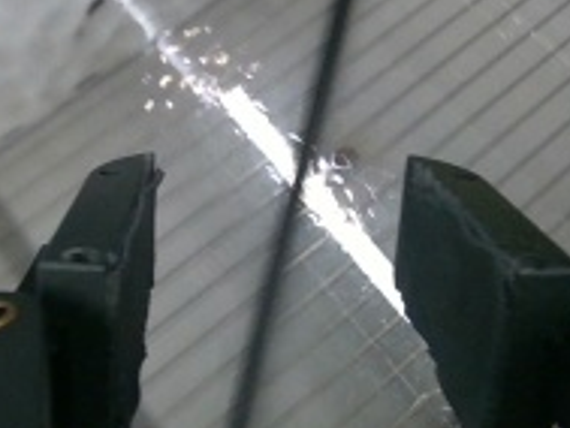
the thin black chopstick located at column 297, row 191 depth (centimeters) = 20
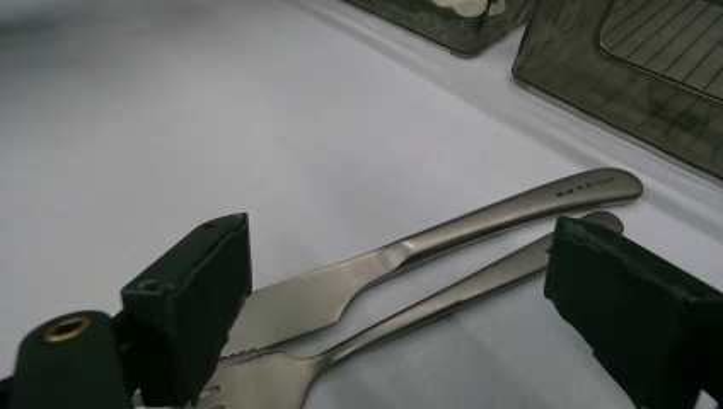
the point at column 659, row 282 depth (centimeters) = 6
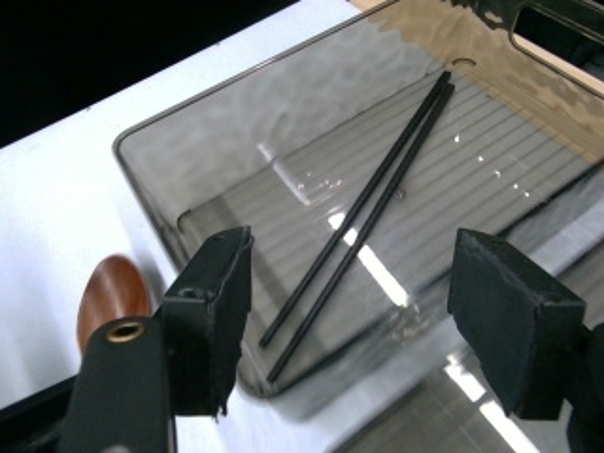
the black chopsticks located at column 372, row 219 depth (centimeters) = 25
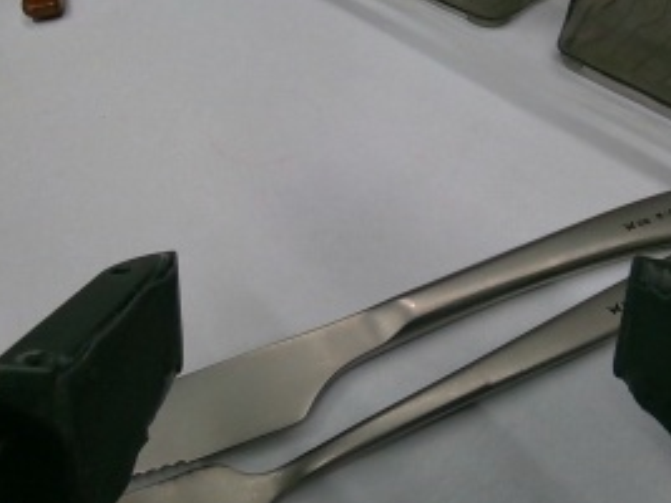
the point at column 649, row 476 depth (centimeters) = 12
